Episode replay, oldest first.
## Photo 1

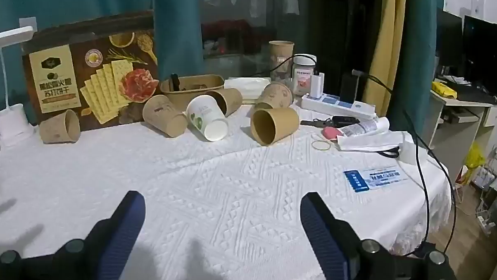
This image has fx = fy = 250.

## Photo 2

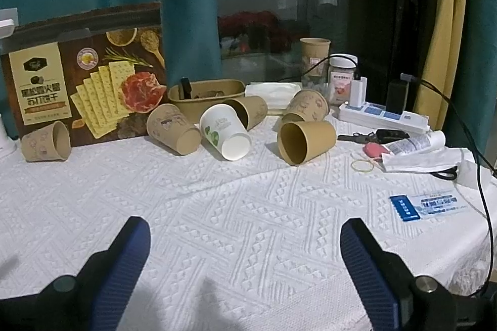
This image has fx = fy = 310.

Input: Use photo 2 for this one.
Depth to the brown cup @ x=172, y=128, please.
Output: 52.7 centimeters
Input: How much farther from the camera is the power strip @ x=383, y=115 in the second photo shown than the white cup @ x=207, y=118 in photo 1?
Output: 10.2 centimeters
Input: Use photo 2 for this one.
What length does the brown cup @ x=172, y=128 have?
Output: 10.6 centimeters
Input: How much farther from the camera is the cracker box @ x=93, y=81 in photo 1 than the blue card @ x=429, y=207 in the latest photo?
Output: 14.8 centimeters
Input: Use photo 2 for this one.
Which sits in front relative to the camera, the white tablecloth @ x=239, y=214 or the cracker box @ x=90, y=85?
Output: the white tablecloth
